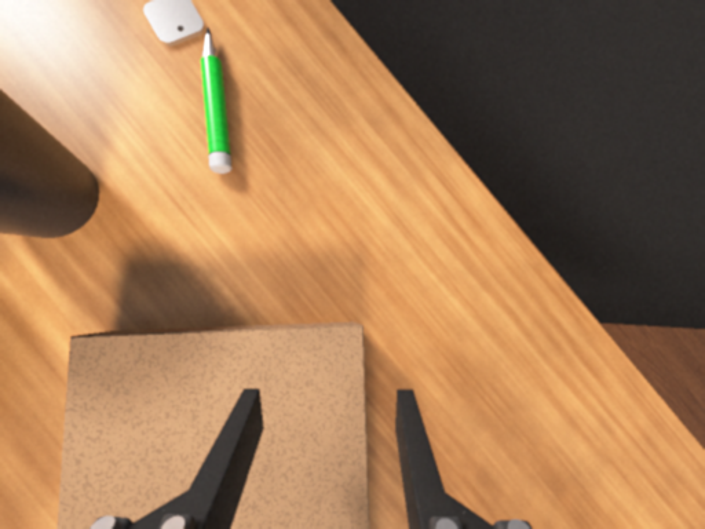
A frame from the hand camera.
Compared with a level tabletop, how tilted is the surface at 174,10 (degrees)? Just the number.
0
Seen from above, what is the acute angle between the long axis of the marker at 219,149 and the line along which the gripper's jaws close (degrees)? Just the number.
83
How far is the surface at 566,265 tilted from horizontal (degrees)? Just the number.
90
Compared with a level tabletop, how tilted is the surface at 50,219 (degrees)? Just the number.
83
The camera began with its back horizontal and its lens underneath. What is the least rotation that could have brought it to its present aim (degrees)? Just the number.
11
